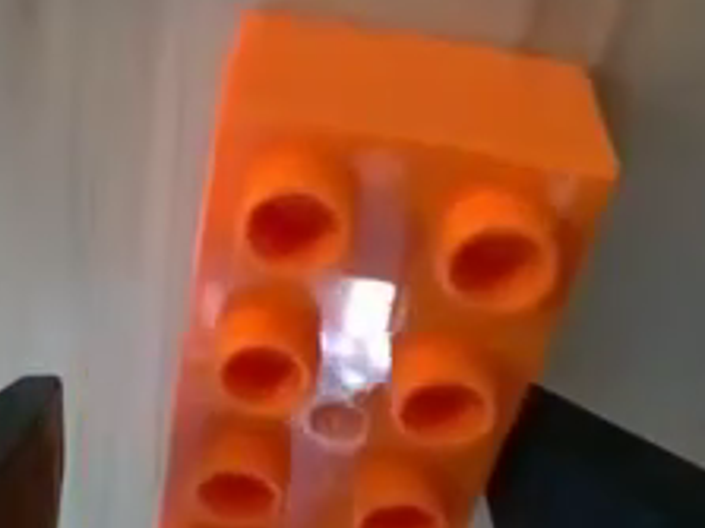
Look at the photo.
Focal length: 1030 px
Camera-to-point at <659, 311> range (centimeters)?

Estimated at 11.0 cm.

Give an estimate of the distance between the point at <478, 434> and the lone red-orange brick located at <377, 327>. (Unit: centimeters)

It's about 1.2 cm.

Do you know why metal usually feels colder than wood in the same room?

Metal conducts heat away from the skin faster than wood does.

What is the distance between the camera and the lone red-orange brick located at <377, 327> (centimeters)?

Roughly 8.7 cm.

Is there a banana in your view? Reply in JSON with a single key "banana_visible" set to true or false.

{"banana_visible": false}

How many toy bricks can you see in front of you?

I can see one toy brick.

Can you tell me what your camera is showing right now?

It shows a close-up of an orange plastic brick with hollow round studs and a shiny reflection on top, with dark gripper fingers at the lower edges and a pale surface behind.

